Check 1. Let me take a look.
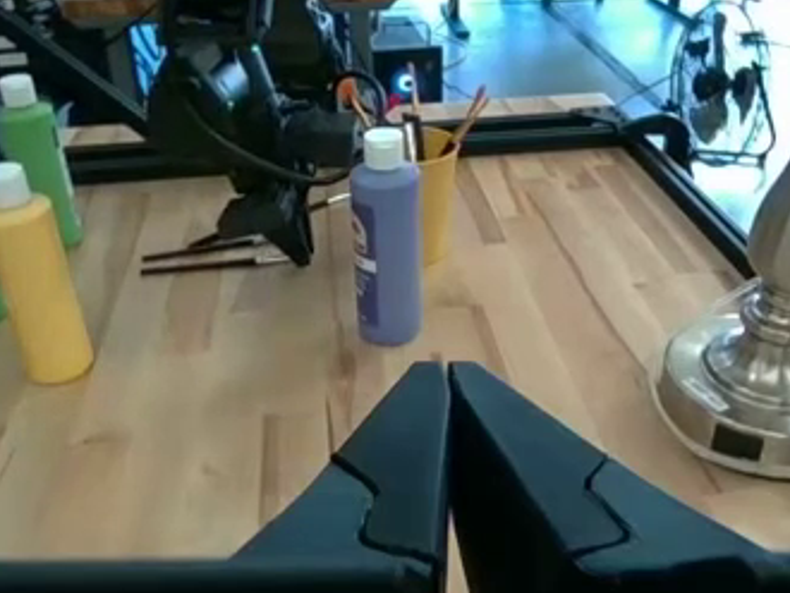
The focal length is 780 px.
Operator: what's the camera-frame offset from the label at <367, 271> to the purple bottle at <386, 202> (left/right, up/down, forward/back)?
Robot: Right 1.4 centimetres; up 4.7 centimetres; back 3.9 centimetres
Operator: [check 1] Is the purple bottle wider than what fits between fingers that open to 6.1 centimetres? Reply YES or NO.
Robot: NO
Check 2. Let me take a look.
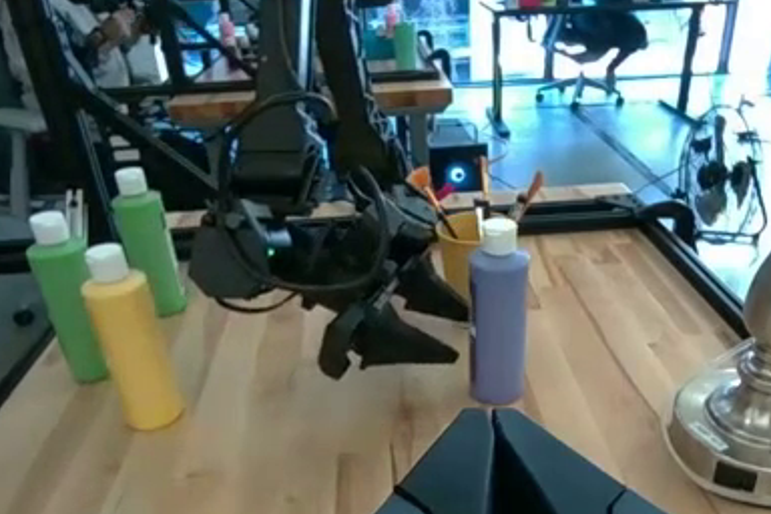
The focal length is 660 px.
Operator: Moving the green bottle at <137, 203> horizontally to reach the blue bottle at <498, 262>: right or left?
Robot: Right
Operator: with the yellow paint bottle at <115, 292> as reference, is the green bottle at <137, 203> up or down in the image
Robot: Up
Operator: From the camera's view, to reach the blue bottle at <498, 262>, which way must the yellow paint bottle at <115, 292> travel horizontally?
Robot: Right
